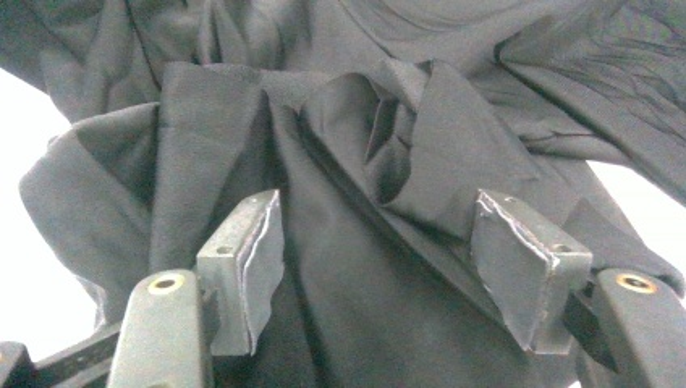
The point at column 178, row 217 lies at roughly 9.7 cm from the camera.
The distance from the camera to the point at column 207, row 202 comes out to 10.4 cm.
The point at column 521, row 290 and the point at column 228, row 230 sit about 6.7 cm from each other.
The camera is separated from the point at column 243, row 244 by 7.4 cm.
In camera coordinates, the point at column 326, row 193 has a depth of 13.8 cm.
